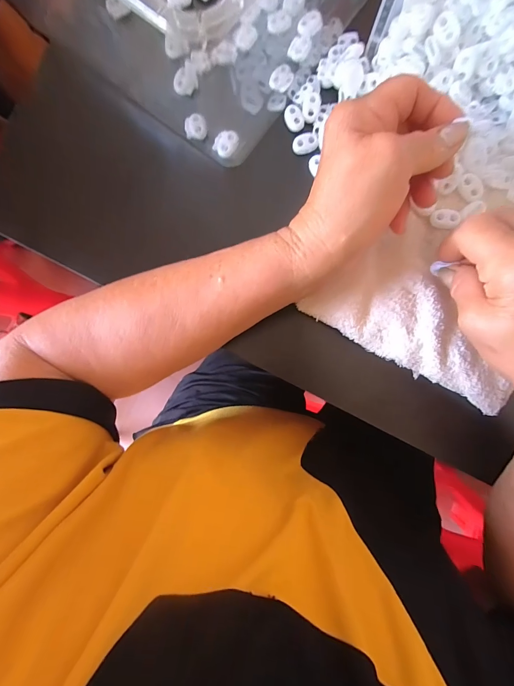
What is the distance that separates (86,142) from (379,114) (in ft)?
0.914

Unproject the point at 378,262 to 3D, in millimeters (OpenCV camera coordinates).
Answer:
(100, -66, 250)

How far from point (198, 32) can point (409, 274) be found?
20.3 cm

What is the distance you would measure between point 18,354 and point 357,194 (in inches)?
9.60

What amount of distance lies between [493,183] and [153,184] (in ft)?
0.994

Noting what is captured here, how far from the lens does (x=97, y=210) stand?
12.39 inches

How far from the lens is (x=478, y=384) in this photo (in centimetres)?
23.5

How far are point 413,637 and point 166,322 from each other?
23.0cm

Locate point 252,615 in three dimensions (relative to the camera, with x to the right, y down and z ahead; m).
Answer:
(-0.002, 0.135, 0.152)

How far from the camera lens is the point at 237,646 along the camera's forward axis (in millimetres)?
140

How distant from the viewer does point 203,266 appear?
20.9 cm

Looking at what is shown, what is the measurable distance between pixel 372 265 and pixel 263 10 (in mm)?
253

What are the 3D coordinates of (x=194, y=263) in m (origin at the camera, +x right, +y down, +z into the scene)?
(-0.044, -0.056, 0.214)

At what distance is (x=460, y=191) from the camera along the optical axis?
250mm

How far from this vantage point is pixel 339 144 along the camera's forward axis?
0.172 metres

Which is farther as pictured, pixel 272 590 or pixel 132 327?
pixel 132 327

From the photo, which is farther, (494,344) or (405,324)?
(405,324)

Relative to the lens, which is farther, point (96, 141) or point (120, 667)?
point (96, 141)

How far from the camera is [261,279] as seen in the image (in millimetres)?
197

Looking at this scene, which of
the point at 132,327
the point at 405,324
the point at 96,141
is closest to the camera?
the point at 132,327

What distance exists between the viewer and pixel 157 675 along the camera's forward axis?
0.121 m

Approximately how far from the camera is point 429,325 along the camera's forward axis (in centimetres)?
23.7

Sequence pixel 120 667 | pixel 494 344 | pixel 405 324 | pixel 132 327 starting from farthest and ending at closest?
pixel 405 324
pixel 132 327
pixel 494 344
pixel 120 667
